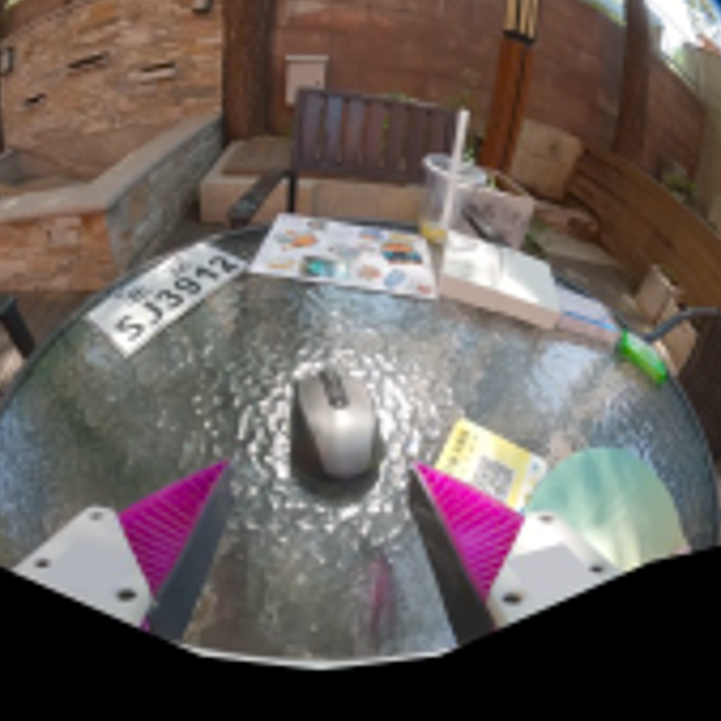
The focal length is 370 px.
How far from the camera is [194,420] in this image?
10.12 inches

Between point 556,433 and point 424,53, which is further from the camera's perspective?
point 424,53

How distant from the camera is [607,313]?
430 millimetres

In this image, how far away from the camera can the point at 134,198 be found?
52.18 inches

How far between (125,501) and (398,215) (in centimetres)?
221.1

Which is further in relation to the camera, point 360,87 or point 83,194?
point 360,87

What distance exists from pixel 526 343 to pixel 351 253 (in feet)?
0.763

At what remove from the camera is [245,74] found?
2.082 meters

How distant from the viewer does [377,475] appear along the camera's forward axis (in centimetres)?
25.4

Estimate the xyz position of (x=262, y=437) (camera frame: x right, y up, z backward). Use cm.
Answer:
(-7.0, -5.6, -26.0)

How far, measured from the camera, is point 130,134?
231.2 cm

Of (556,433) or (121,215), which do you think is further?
(121,215)

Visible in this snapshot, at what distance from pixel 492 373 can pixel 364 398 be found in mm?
151

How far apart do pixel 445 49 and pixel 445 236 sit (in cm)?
306.5

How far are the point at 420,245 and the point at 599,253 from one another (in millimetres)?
2982

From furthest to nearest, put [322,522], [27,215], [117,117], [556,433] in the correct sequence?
[117,117]
[27,215]
[556,433]
[322,522]

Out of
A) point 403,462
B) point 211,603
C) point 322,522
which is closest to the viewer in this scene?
point 211,603

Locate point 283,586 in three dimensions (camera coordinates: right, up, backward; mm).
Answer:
(-41, -136, -190)

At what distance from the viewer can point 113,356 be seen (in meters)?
0.280

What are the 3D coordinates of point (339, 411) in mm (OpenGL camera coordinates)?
(-13, -33, -240)

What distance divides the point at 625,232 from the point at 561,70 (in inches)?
65.66

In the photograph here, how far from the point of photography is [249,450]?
250 millimetres

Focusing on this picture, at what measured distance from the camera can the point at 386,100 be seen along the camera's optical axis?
0.878 meters
